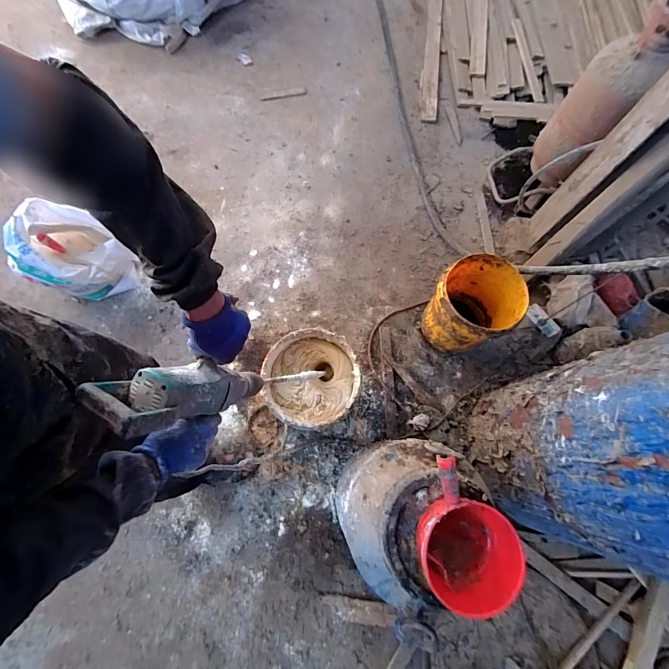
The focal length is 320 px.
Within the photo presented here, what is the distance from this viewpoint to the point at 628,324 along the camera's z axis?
1.24 m

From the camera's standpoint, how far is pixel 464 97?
68.73 inches

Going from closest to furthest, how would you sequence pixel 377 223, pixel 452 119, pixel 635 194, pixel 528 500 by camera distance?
pixel 528 500
pixel 635 194
pixel 377 223
pixel 452 119

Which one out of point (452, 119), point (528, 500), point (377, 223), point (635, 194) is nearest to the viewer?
point (528, 500)

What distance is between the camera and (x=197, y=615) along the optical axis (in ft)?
3.44

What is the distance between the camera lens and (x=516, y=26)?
1802 mm

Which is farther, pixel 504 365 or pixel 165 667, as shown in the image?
pixel 504 365

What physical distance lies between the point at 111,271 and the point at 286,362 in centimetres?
78.8

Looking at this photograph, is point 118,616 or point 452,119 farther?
point 452,119

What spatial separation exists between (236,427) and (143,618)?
2.096ft

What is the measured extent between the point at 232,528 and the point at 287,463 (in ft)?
0.92

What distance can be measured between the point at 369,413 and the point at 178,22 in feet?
8.16

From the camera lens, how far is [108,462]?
17.54 inches

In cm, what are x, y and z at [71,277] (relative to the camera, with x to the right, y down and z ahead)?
(-90.2, -19.7, 110.4)

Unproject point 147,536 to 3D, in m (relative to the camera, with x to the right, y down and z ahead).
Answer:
(-0.643, 0.697, 1.111)

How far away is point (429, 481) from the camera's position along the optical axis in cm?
70.4

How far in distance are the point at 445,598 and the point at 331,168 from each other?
174.7 centimetres

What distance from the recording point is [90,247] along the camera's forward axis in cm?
126.4

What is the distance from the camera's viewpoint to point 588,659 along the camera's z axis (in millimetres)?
1055

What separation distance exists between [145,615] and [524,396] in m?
1.41

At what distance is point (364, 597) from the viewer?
1081mm

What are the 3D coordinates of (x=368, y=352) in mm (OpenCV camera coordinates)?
(144, 76, 1384)
